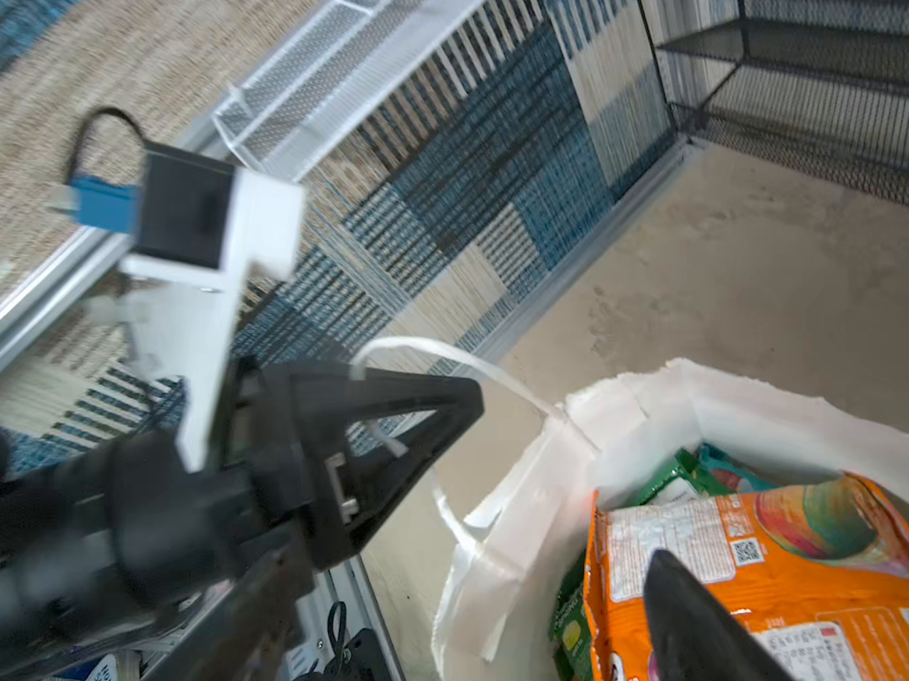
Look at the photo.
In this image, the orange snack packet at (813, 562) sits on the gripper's right.
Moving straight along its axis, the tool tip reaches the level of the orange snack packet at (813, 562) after 3.0 in.
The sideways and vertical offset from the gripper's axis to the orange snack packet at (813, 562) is 6.2 in to the right and 3.8 in down.
